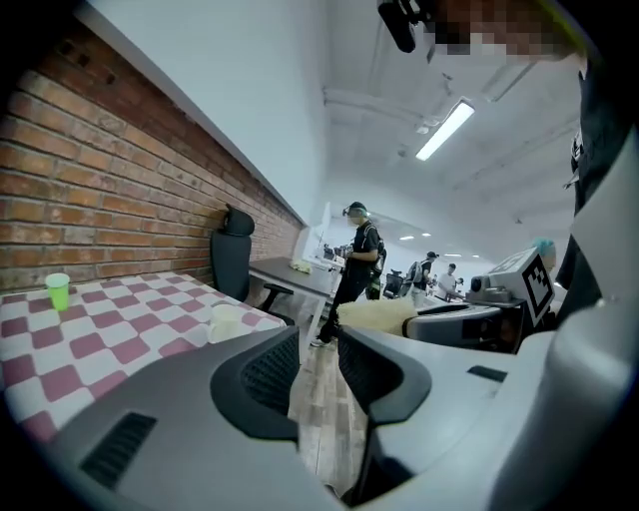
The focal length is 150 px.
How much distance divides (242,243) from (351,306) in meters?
1.03

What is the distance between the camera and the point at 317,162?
2090 mm

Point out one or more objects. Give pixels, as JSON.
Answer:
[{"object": "red brick wall", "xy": [79, 190]}]

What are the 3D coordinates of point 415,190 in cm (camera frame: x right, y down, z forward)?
(210.4, -137.2, 282.2)

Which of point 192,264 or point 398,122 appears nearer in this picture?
point 192,264

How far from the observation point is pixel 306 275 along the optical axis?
1.60 metres

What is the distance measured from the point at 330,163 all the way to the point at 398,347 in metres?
3.61

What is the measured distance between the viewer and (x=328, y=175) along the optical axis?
10.073ft

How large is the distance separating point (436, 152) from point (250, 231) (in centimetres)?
304.5

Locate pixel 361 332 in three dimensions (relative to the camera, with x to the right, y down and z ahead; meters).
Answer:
(0.027, 0.050, 0.086)

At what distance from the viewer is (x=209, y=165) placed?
0.62 metres

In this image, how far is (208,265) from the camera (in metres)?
0.85

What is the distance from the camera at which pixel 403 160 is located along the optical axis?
2451 mm

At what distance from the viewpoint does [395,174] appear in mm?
2846

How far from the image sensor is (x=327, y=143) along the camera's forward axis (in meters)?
2.33

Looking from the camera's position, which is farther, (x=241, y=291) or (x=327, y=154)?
(x=327, y=154)

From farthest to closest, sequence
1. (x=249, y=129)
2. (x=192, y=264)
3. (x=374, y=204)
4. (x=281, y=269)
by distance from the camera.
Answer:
1. (x=374, y=204)
2. (x=281, y=269)
3. (x=192, y=264)
4. (x=249, y=129)

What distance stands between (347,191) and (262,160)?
251.0 cm
